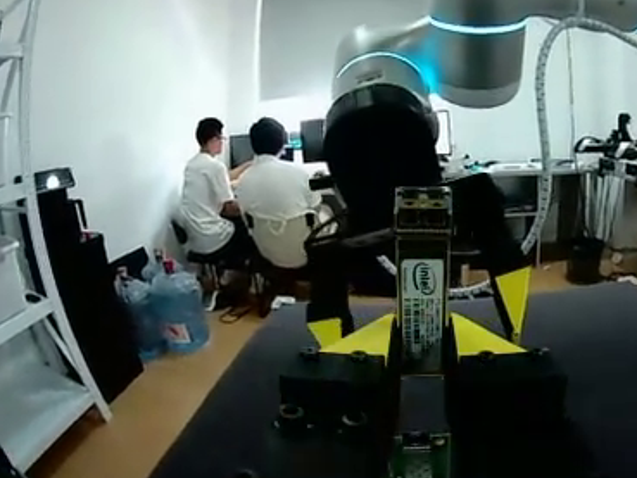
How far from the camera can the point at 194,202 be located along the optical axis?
88.22 inches

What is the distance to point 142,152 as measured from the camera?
89.49 inches

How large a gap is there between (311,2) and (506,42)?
119.69 inches

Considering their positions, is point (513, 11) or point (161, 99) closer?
point (513, 11)

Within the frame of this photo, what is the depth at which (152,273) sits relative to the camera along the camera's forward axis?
1976 mm

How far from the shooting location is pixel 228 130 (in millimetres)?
3210

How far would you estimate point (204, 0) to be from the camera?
2573 millimetres

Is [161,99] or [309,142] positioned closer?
[161,99]

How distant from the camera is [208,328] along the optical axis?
6.591ft

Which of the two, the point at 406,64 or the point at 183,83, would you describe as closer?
the point at 406,64

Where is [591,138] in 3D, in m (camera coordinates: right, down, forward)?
(1.770, -0.626, 1.827)

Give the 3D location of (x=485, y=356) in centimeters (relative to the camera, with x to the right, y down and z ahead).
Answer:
(4.1, 3.2, 8.5)

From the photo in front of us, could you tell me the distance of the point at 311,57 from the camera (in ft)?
9.209

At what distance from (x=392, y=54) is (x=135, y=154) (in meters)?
2.352

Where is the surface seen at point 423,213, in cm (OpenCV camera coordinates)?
(3.0, -0.7, 10.1)

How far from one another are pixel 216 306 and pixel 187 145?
1.246m

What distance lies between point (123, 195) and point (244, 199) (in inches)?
34.65

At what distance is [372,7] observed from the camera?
252.3 centimetres

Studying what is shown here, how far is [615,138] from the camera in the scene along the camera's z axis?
169.1cm

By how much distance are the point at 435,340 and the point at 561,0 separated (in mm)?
320

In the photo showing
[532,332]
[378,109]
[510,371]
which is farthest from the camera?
[532,332]

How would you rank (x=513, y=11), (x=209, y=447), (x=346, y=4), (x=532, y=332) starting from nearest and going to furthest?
(x=513, y=11) → (x=209, y=447) → (x=532, y=332) → (x=346, y=4)

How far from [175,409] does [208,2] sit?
302.1cm
